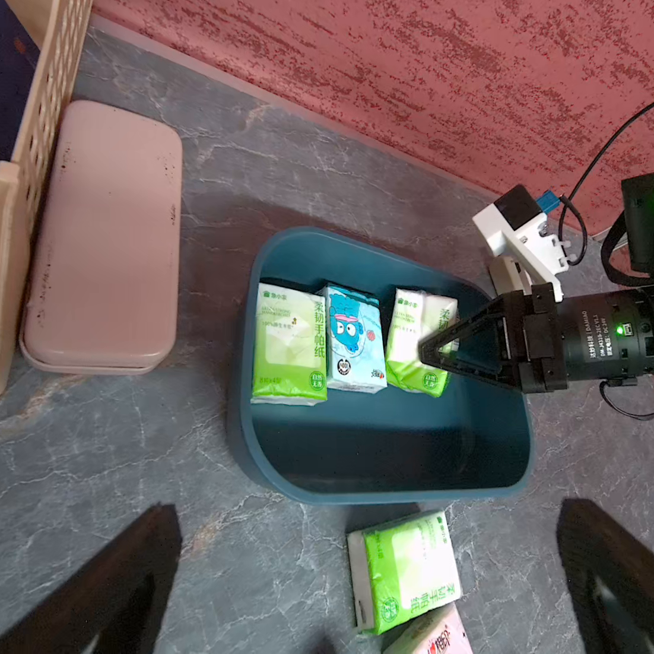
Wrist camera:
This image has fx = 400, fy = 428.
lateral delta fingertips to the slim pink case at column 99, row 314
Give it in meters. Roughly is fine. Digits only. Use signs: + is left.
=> 0.15
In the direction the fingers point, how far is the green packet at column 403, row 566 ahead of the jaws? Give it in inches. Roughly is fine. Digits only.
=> 4
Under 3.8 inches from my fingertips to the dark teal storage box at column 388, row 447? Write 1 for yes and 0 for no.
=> 0
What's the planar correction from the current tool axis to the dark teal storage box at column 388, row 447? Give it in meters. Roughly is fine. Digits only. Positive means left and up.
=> (-0.01, -0.16)
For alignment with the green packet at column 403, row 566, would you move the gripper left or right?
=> right
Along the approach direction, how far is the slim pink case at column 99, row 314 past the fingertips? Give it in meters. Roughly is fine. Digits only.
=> 0.13
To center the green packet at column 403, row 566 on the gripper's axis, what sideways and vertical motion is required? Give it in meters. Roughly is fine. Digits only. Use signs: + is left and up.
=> (-0.02, -0.18)
